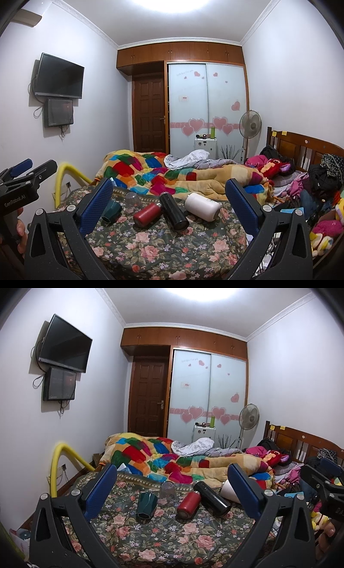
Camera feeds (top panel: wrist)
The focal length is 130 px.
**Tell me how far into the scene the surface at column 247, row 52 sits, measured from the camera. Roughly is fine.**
167 cm.

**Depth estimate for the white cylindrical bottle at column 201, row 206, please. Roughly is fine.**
44 cm.

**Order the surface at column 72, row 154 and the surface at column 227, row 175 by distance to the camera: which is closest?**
The surface at column 227, row 175.

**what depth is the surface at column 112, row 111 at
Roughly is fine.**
231 cm.

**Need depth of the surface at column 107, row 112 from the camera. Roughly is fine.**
215 cm.

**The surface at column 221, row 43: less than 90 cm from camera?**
No.

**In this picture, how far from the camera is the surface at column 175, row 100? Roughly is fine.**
228 cm.

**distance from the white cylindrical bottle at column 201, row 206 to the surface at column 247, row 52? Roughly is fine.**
259 cm.

